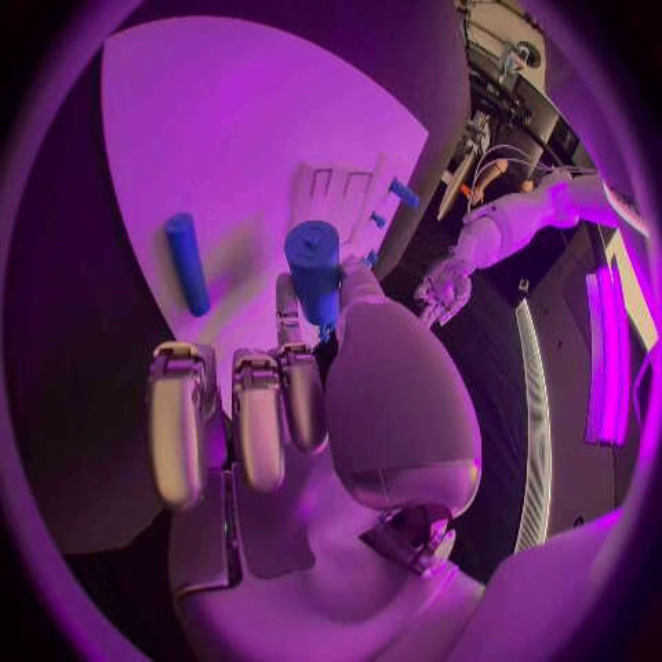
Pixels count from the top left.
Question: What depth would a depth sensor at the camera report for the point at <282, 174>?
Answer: 0.106 m

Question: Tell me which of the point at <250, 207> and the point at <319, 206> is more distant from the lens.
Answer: the point at <319, 206>

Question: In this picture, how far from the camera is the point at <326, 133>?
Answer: 0.107 m

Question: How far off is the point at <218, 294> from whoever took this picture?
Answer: 0.122 m

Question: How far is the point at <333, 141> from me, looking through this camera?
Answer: 0.117 m

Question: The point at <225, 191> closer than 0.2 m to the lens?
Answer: yes

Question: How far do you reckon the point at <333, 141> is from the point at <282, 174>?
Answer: 0.051 m

